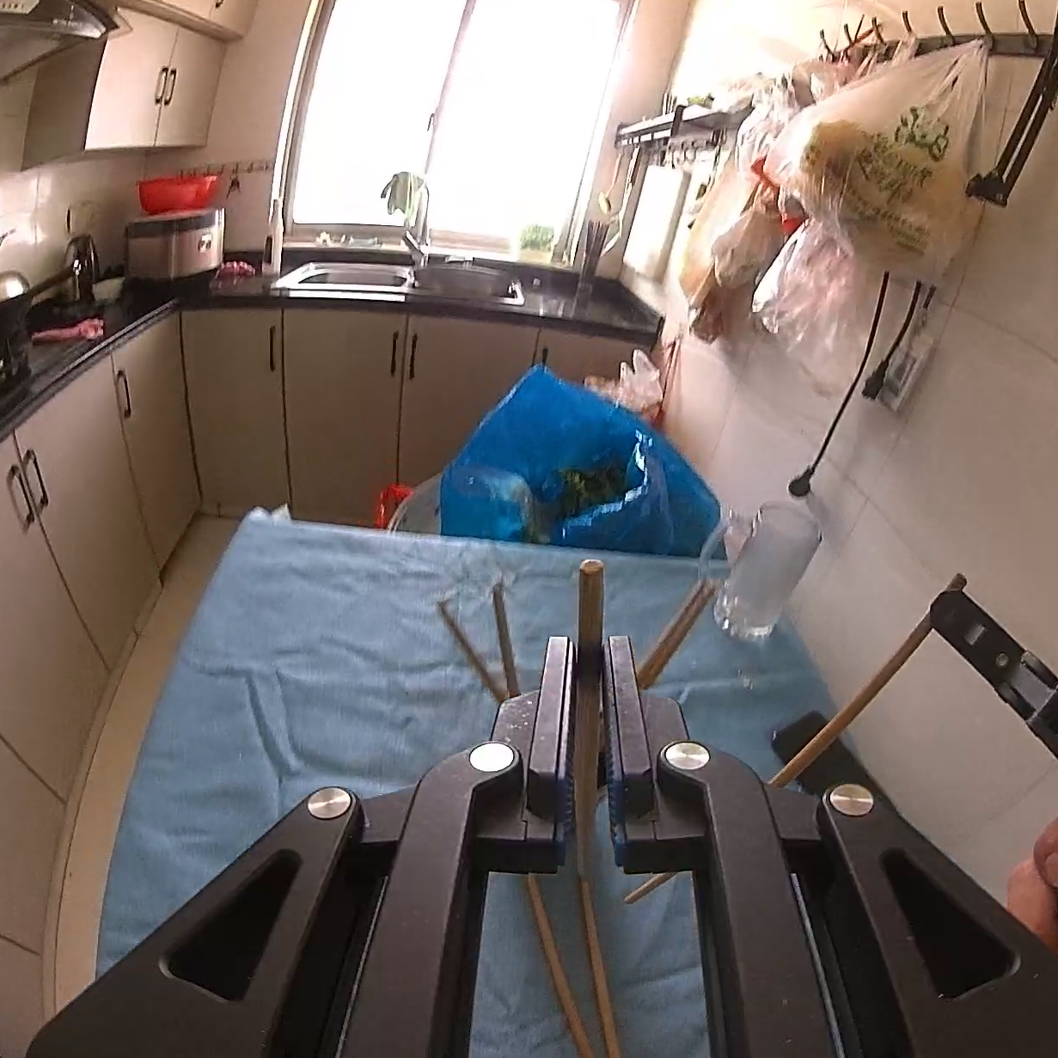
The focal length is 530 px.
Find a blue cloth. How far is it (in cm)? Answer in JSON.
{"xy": [319, 688], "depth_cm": 41.5}
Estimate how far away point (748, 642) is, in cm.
60.8
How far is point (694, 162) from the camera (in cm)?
121.3
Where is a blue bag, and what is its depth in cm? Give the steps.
Location: (577, 481)
Endpoints: (461, 448), (695, 471)
Span in the image = sqrt((695 - 461)**2 + (471 - 448)**2) = 235 px
Actual span ~ 39.7 cm
Distance from the camera = focal length * actual span / span in the image = 530 * 39.7 / 235 = 89.5 cm
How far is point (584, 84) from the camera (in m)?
1.460
